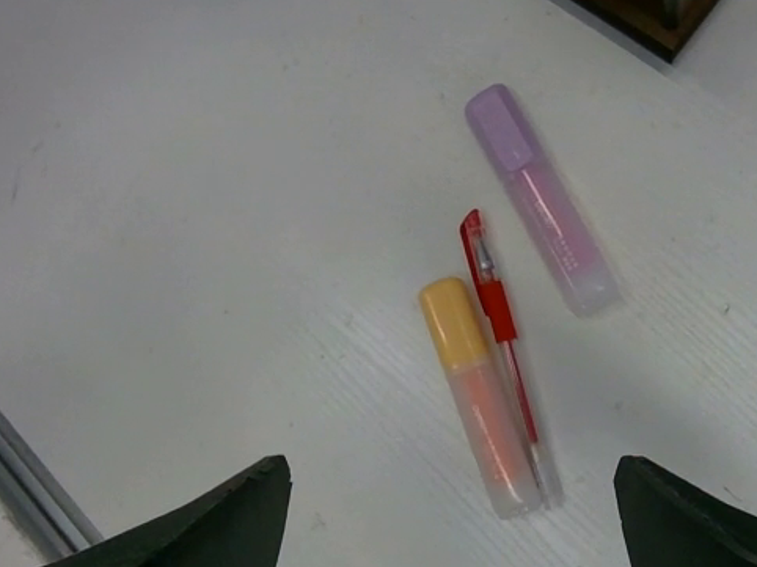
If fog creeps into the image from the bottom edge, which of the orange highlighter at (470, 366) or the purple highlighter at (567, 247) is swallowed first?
the orange highlighter

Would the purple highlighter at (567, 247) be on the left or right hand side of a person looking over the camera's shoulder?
right

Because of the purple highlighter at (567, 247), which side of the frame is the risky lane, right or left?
right

